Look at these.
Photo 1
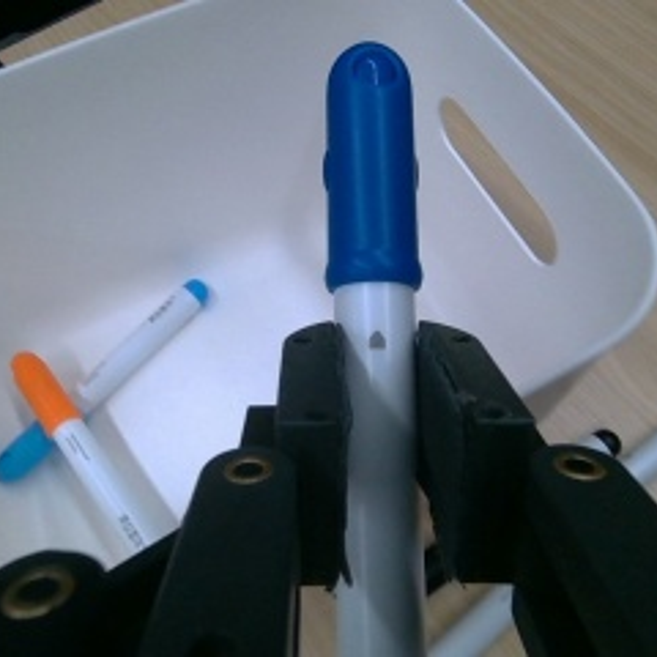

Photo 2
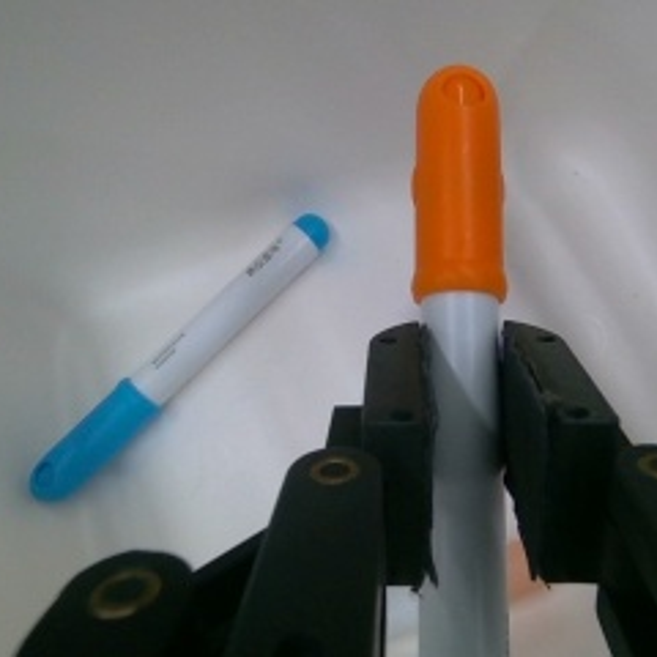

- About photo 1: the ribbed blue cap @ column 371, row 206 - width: 0.02 meters
